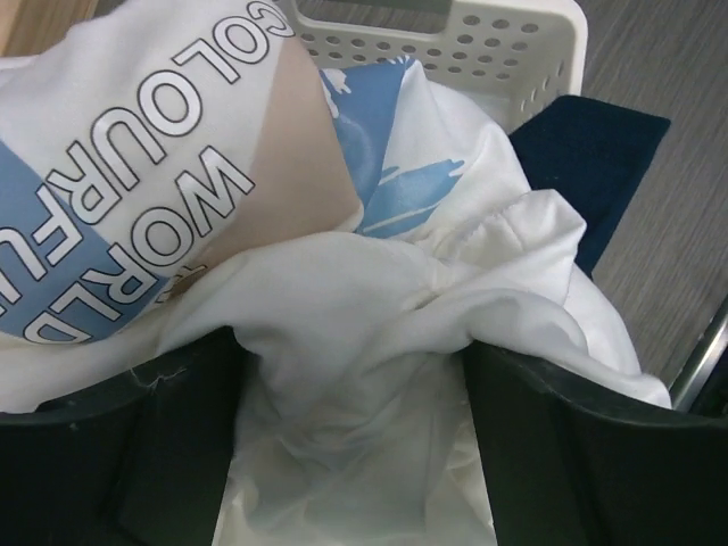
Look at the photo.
(1) How far left/right must the TCP travel to sit in line with the white basket located at x=512, y=54?
[1] 0.079 metres left [2] 0.079 metres right
Solution: [2] 0.079 metres right
(2) How deep is the white basket located at x=512, y=54 relative to the fingertips, in the gripper's pointing direction?
[1] 0.219 metres [2] 0.153 metres
Solution: [2] 0.153 metres
